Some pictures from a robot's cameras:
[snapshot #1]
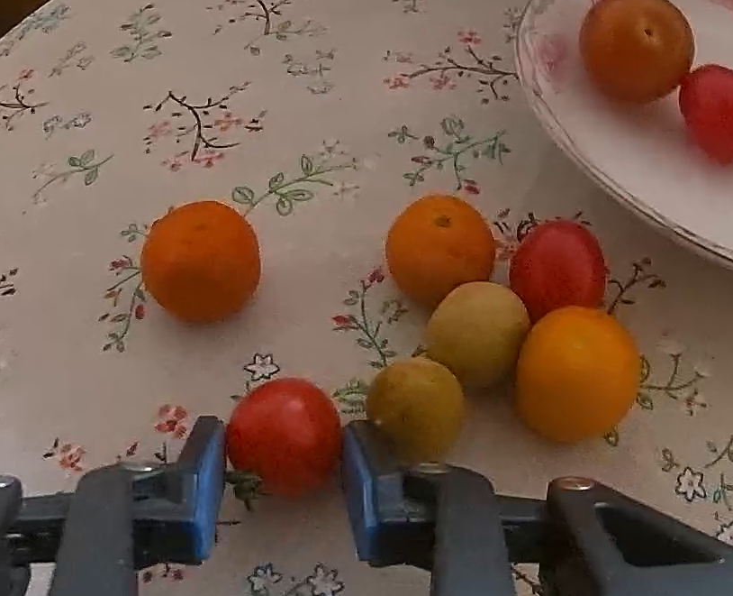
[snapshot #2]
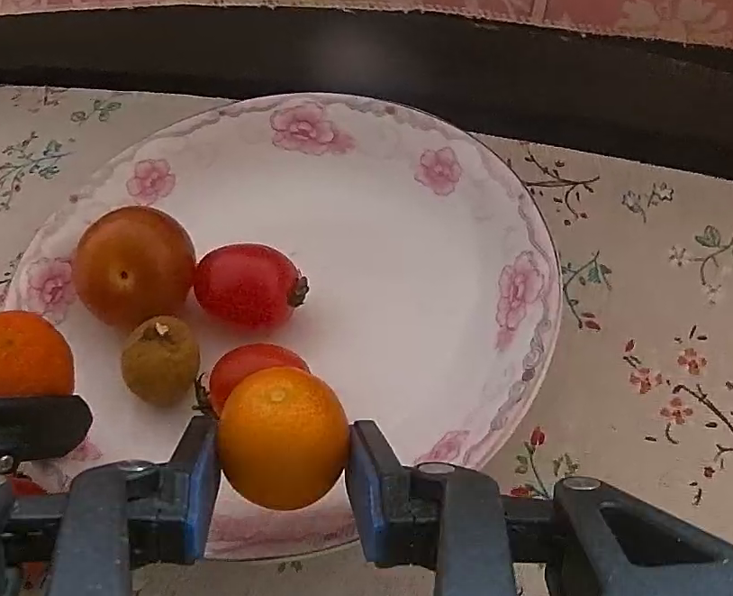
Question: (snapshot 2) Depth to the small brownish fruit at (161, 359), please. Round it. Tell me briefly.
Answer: 19 cm from the camera.

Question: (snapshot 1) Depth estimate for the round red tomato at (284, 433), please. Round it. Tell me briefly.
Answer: 13 cm.

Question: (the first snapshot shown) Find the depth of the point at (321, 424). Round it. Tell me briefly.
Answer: Around 14 cm.

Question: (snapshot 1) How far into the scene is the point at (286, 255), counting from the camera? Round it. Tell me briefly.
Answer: Approximately 21 cm.

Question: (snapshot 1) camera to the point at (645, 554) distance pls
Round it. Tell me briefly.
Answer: Maybe 8 cm.

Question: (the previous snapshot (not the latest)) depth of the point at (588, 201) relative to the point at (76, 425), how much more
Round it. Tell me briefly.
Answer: Something like 3 cm.

